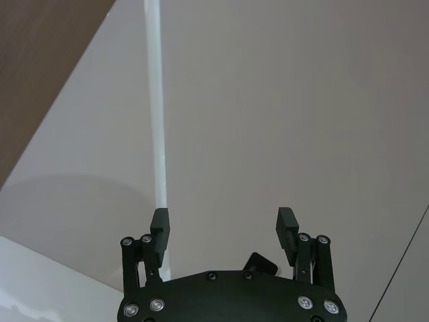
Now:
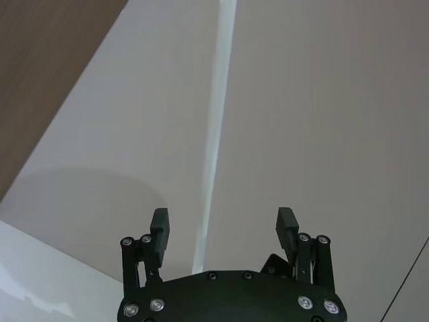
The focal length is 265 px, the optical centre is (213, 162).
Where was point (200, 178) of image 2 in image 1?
[187, 182]
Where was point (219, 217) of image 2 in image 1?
[208, 219]
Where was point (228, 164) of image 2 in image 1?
[215, 166]
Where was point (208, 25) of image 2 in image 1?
[192, 31]
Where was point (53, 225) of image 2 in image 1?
[42, 232]
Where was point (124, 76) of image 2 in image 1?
[110, 83]
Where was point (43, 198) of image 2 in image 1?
[31, 206]
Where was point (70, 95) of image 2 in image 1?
[56, 102]
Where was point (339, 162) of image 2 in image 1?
[324, 161]
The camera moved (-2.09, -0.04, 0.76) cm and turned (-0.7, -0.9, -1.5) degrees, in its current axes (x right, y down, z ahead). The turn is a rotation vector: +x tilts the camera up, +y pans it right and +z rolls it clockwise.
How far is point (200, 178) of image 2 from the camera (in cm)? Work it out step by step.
Match in image 1: (187, 182)
Lens distortion: small
Corrected for the turn = (187, 182) rotated by (0.7, 0.9, 1.5) degrees = (191, 178)
Parallax in x = 191 - 200 = -9 px, too small to triangulate
Depth ≈ 63.3 cm
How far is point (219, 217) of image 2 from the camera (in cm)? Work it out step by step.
Match in image 1: (208, 219)
Lens distortion: small
Corrected for the turn = (208, 219) rotated by (0.7, 0.9, 1.5) degrees = (211, 216)
Parallax in x = 211 - 219 = -8 px, too small to triangulate
Depth ≈ 63.7 cm
